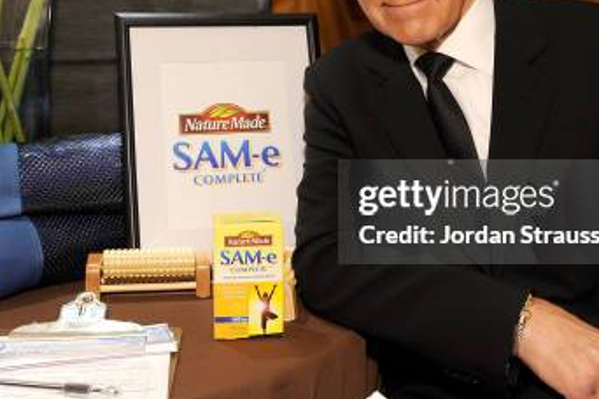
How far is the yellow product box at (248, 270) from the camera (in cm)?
117.6
